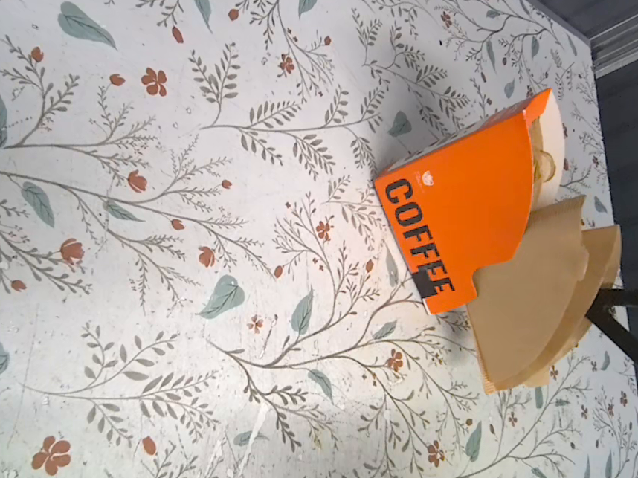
The orange filter box at (x=462, y=196) is approximately 8.2cm in width.
Measured from the camera, the orange filter box at (x=462, y=196) is 34.0cm away.
